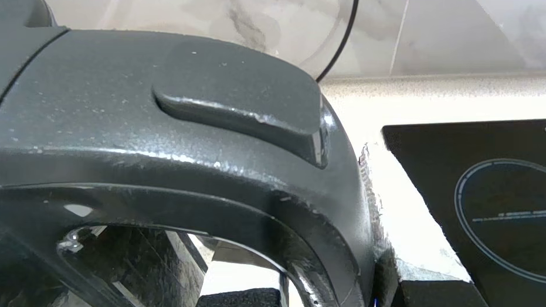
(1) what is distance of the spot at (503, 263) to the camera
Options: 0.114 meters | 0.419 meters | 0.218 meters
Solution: 0.419 meters
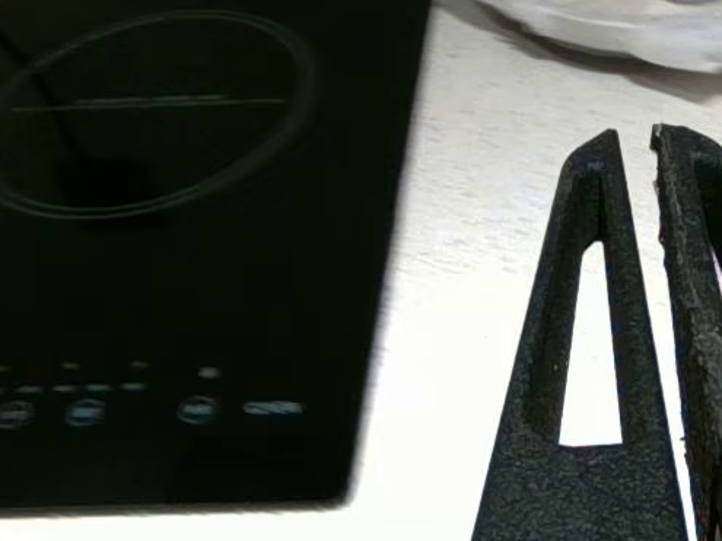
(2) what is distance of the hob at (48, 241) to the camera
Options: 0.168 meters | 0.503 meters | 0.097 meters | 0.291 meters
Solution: 0.503 meters
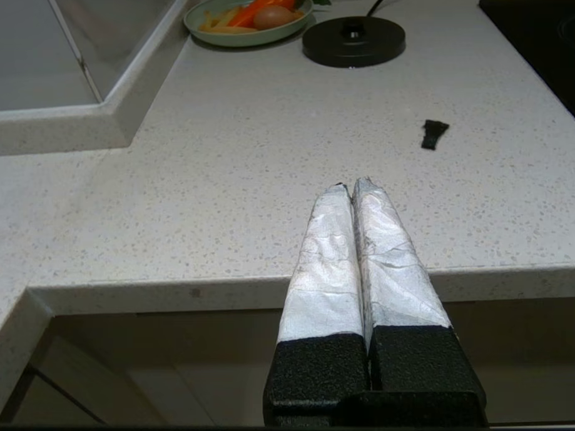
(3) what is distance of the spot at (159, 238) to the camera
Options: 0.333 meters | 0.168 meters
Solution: 0.333 meters
